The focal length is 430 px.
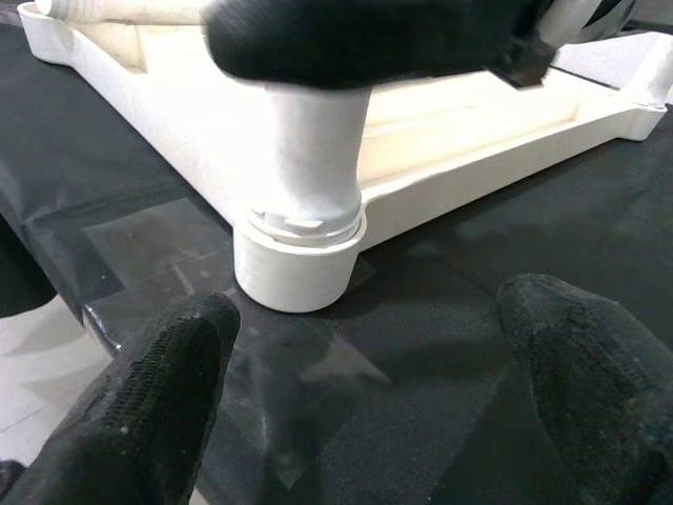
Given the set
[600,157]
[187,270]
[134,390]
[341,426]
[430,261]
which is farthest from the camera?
[600,157]

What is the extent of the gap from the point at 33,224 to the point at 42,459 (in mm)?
183

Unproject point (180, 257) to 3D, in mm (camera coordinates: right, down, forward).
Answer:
(-76, 2, 197)

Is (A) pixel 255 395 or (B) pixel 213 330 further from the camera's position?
(A) pixel 255 395

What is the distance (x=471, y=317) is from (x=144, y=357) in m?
0.163

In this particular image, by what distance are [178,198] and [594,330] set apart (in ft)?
0.695

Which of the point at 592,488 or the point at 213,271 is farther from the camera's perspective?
the point at 213,271

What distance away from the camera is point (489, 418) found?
160 millimetres

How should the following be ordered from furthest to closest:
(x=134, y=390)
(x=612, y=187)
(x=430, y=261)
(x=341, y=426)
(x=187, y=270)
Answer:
(x=612, y=187) > (x=430, y=261) > (x=187, y=270) > (x=341, y=426) > (x=134, y=390)

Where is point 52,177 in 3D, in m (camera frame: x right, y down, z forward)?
(-0.157, -0.040, 0.226)

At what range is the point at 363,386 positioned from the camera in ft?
0.530

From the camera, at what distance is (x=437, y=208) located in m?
0.251

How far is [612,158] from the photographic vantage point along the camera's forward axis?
1.350ft

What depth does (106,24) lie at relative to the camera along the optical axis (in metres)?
0.326

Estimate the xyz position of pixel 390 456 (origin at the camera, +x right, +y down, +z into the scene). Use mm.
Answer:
(16, 69, 143)

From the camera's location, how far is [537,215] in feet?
0.964

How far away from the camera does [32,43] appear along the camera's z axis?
331 millimetres

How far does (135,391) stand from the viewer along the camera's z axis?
63 mm

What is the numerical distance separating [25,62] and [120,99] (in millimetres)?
131

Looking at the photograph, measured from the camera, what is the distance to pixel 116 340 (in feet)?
0.524

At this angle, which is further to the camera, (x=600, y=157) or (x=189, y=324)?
(x=600, y=157)

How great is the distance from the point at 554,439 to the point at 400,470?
2.91 inches

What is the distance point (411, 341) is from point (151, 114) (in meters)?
0.190
